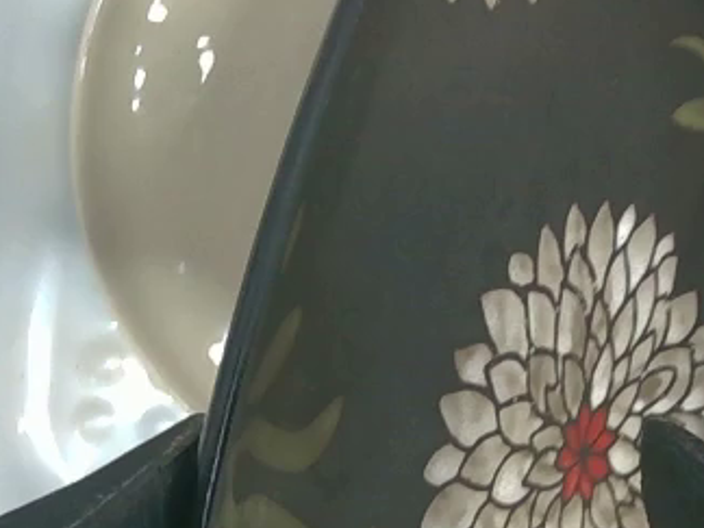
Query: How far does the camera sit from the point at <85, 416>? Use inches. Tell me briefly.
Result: Looks like 9.2 inches.
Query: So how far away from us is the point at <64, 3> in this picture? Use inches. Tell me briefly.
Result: Close to 8.5 inches.
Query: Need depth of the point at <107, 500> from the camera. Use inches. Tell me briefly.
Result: 4.0 inches or so.
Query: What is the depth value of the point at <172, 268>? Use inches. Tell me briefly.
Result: Roughly 9.2 inches from the viewpoint.
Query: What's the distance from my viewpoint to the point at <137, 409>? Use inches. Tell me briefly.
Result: 9.4 inches from the camera.
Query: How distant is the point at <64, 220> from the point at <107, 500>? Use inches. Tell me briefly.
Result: About 5.3 inches apart.
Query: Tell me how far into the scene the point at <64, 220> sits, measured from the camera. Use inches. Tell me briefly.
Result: The camera is 8.8 inches from the point at <64, 220>.
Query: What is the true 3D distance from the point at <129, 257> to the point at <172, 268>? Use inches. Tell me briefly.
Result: 0.4 inches
